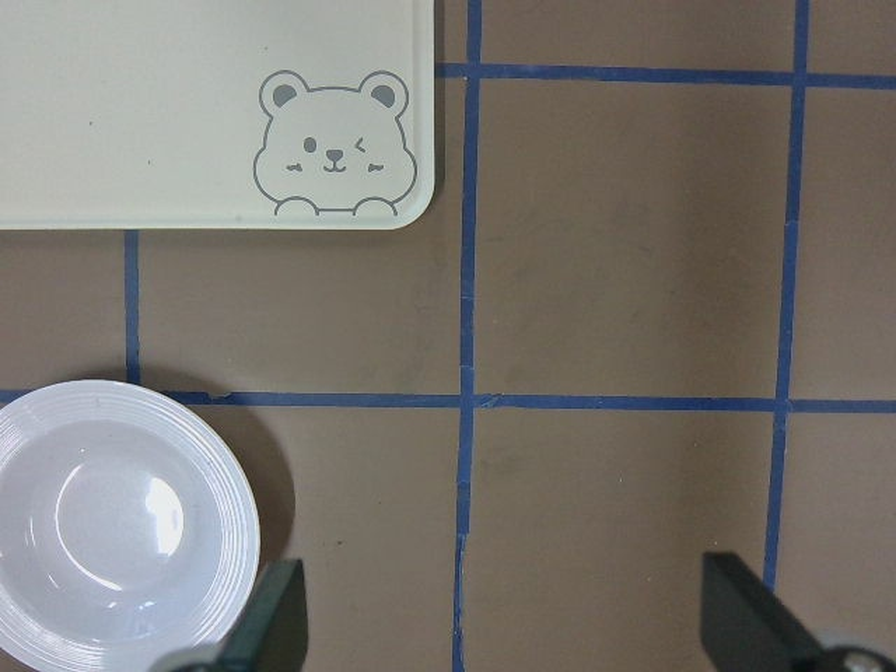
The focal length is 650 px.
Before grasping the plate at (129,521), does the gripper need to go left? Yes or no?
yes
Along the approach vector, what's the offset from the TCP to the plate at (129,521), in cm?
31.0 centimetres.
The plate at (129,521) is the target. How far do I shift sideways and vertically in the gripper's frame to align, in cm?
25.1 centimetres left, 11.5 centimetres down.
